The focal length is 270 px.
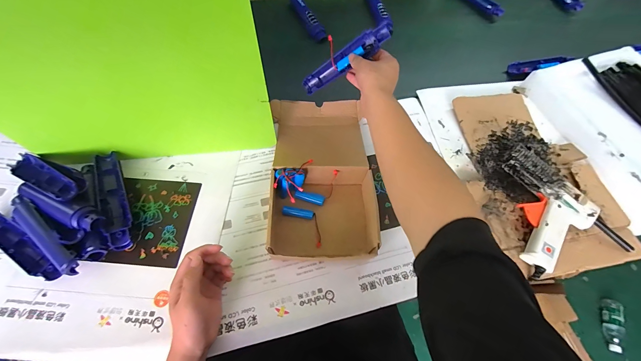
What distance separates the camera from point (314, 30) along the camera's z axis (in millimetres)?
674

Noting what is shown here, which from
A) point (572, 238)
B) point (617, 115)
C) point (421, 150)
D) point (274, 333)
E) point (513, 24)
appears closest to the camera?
point (421, 150)

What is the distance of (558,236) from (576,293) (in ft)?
3.450

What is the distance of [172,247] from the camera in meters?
0.431

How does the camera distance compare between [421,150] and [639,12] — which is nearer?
[421,150]

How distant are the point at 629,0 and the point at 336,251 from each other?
1.174 meters

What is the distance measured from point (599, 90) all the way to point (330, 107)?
22.62 inches

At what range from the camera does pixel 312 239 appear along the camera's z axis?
1.439 feet

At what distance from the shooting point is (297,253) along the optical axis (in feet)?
1.415

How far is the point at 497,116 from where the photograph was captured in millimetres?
562

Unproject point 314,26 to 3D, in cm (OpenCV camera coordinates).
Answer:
(-1.5, -38.3, 67.3)

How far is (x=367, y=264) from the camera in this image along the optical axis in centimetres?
42.5

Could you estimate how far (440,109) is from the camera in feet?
1.881

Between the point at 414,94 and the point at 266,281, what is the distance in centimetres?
48.3

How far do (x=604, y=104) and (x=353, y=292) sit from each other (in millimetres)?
649

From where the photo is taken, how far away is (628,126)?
1.780ft

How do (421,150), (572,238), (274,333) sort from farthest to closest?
(572,238), (274,333), (421,150)

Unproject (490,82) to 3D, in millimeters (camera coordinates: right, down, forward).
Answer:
(400, -231, 638)

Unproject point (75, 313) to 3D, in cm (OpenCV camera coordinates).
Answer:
(-35.3, 19.1, 39.0)

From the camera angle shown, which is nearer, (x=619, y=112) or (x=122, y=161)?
(x=122, y=161)

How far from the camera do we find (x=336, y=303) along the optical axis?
398 mm

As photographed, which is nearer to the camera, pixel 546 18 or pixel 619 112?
pixel 619 112

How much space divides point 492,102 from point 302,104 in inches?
15.80
